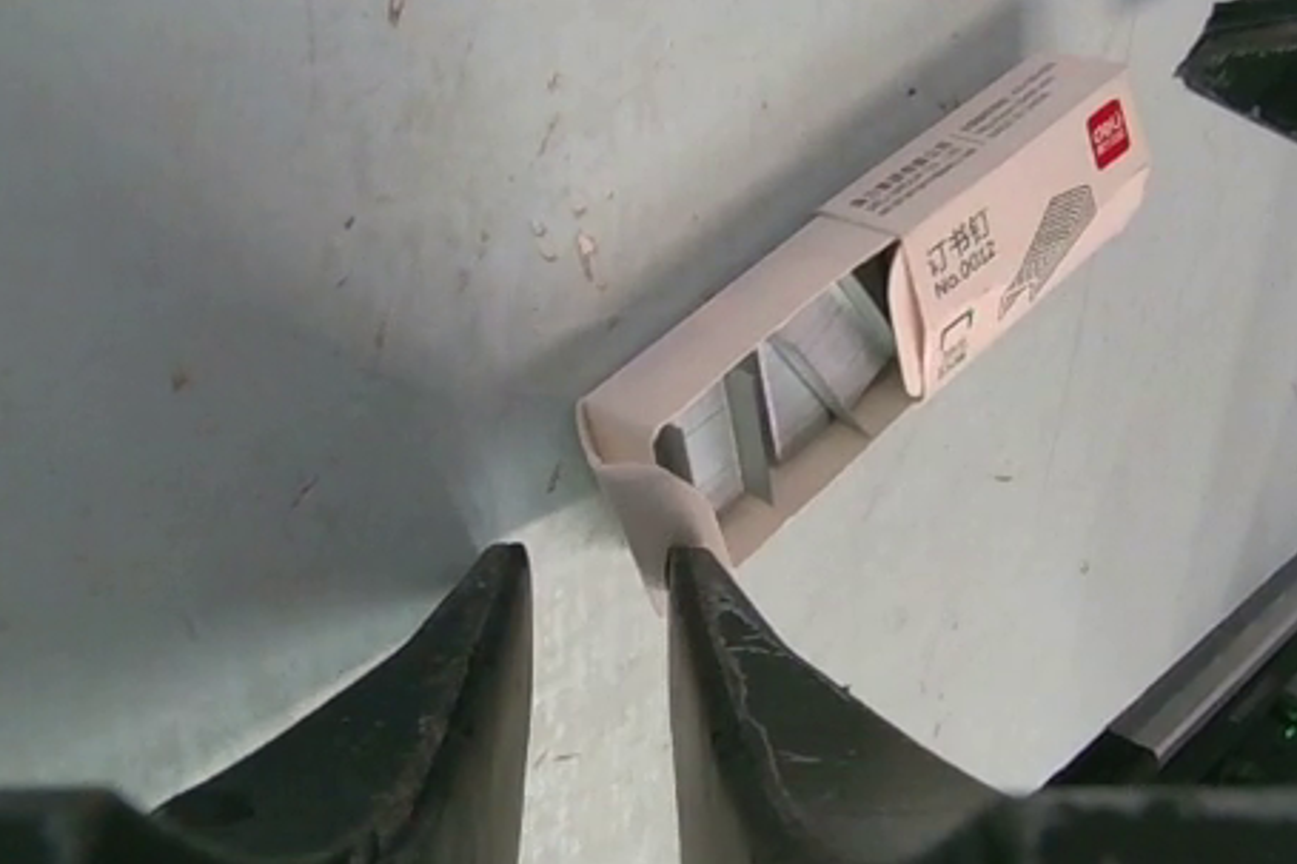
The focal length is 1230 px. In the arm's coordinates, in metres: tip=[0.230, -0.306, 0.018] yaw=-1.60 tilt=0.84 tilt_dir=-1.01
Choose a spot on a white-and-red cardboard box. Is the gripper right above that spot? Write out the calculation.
White-and-red cardboard box: at (982, 212)
Going straight down, the gripper lands at: (536, 534)
Offset right in the picture ~ 0.064 m
Offset up in the picture ~ 0.034 m
Picture right, in the arm's axes = (cos(yaw), sin(yaw)) = (cos(-1.60), sin(-1.60)) = (-0.029, -1.000)
Picture up, in the arm's axes = (-sin(yaw), cos(yaw)) = (1.000, -0.029)
Move = offset right * picture right + offset up * picture up = 0.064 * (-0.029, -1.000) + 0.034 * (1.000, -0.029) = (0.032, -0.065) m
Target = tip + move = (0.230, -0.306) + (0.032, -0.065) = (0.262, -0.371) m
Length of the move = sqrt(0.032**2 + (-0.065)**2) = 0.072 m
Lined up (within 0.02 m)? 0.072 >= 0.02, so no
